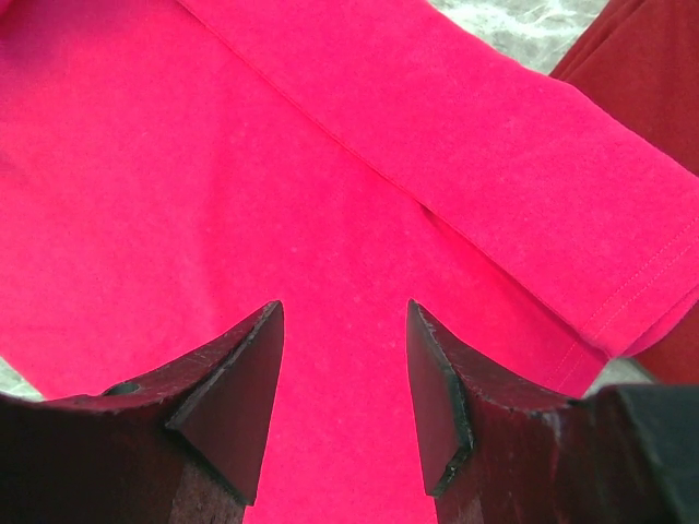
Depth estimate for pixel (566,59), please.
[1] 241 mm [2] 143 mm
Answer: [1] 241 mm
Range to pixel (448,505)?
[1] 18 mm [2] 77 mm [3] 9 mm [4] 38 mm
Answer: [2] 77 mm
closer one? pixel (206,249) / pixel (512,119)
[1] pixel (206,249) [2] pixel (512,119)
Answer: [2] pixel (512,119)
